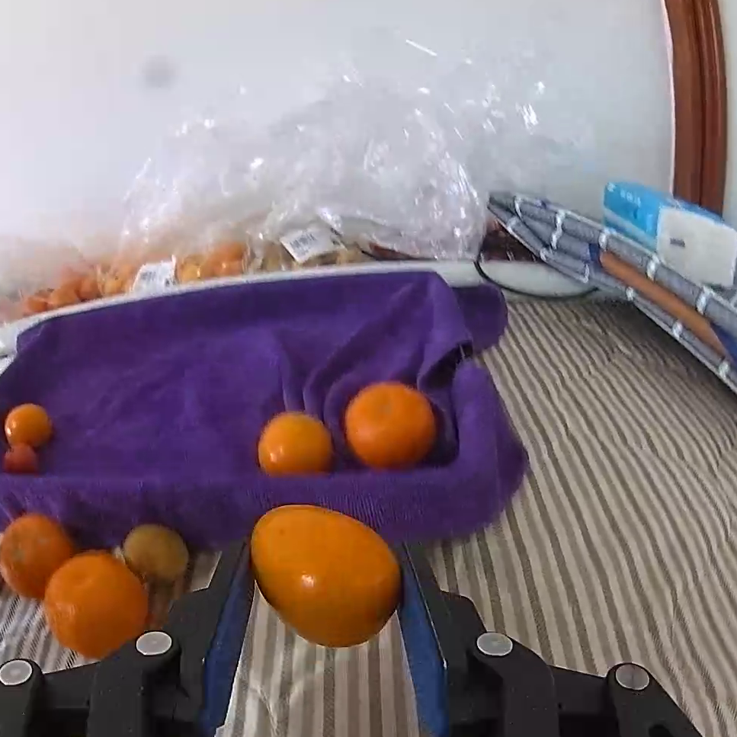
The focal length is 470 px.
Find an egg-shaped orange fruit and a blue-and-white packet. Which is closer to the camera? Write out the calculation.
Egg-shaped orange fruit: pixel (327, 575), depth ≈ 10.1 cm
Blue-and-white packet: pixel (670, 230), depth ≈ 27.3 cm
Compare the depths: 10.1 < 27.3
Closer: egg-shaped orange fruit
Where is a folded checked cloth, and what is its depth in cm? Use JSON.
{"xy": [696, 306], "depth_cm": 22.1}
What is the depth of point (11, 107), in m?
0.37
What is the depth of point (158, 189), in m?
0.43
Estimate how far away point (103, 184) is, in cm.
44.6
